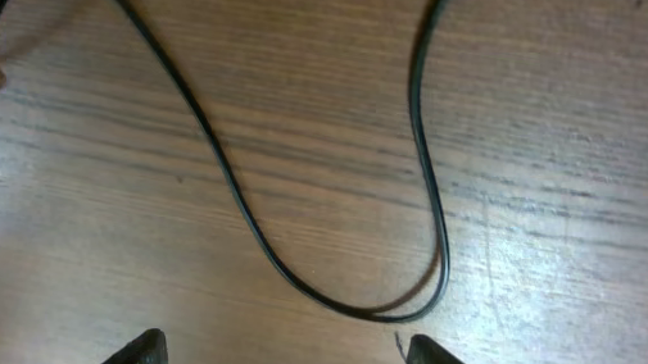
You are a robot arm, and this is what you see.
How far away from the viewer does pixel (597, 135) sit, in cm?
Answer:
Its depth is about 15.0 centimeters.
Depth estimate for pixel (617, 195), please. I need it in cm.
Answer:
I'd estimate 16.0 centimeters.
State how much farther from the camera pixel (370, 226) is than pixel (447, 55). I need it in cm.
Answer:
3.7 centimeters, approximately.
